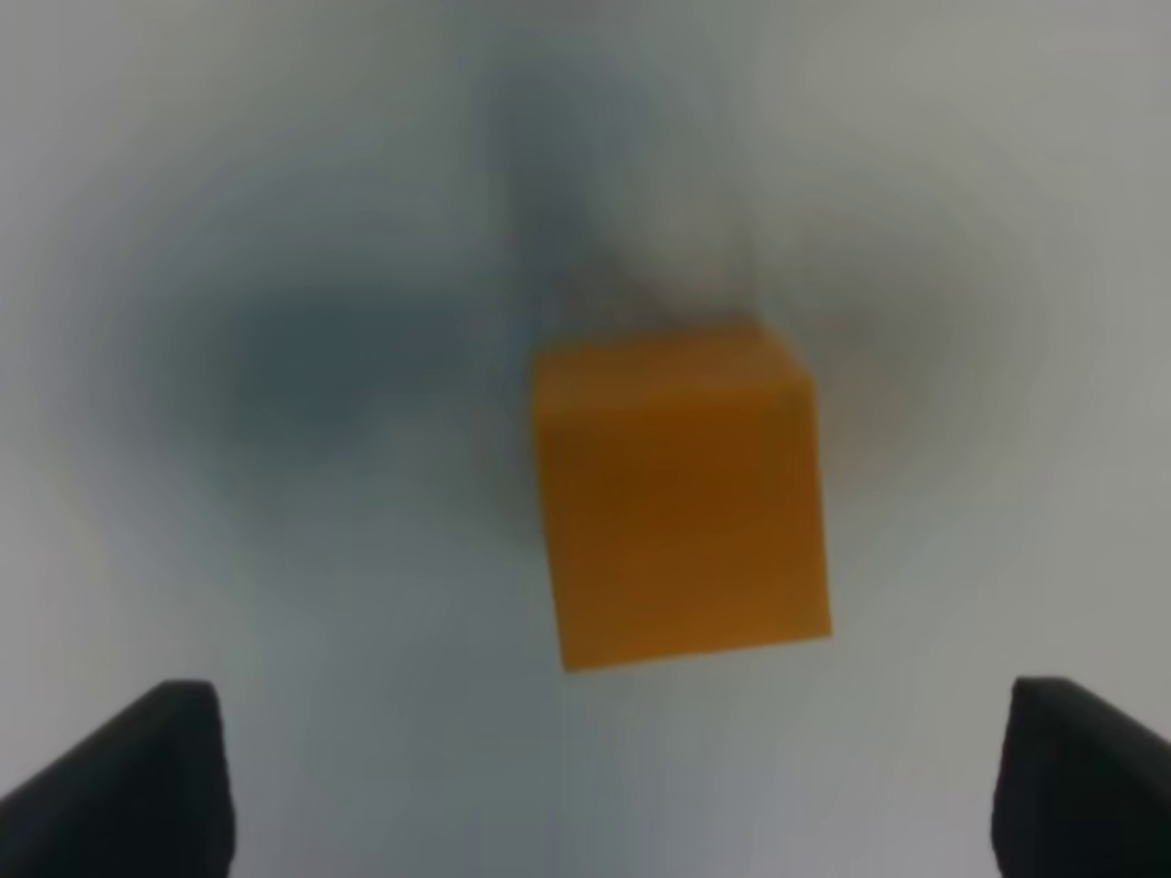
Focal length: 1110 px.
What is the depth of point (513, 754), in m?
0.223
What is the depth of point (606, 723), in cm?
22.2
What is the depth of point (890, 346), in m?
0.200
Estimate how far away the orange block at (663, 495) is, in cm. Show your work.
Physical span ≈ 3.9 cm
Edges: (544, 512), (818, 475)
Apparent span = √((818 - 544)² + (512 - 475)²) = 276 px
Depth = focal length · physical span / apparent span = 1110 · 3.9 / 276 = 15.7 cm
